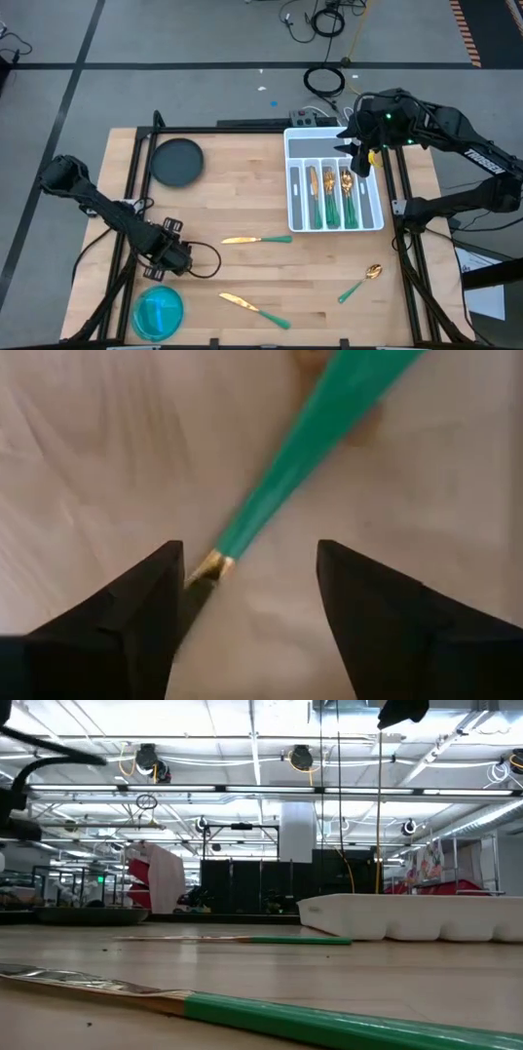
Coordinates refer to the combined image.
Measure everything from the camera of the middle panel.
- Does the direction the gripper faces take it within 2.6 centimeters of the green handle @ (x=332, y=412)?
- nope
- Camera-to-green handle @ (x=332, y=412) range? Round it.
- approx. 11 centimeters
